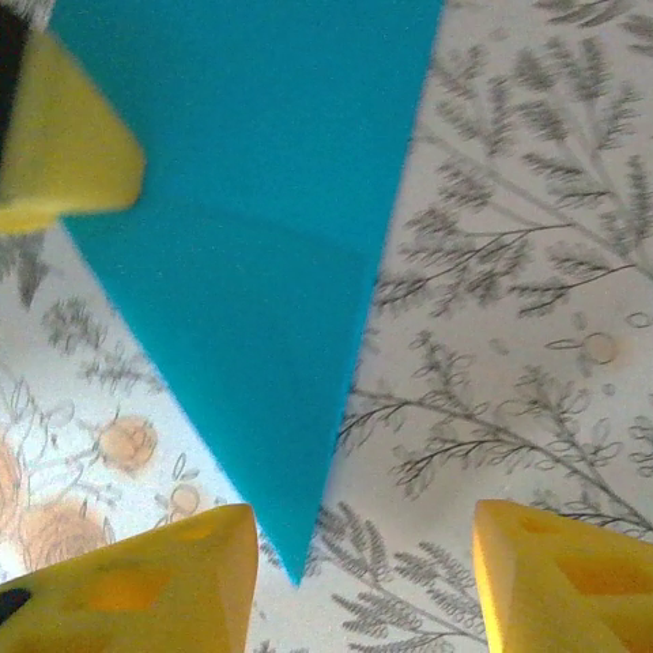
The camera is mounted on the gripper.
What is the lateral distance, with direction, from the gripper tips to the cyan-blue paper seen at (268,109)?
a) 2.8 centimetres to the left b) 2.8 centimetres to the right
a
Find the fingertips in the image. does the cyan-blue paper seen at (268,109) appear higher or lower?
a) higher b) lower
a
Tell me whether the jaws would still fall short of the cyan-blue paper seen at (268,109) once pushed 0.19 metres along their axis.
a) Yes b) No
b
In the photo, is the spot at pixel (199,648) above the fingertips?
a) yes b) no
b
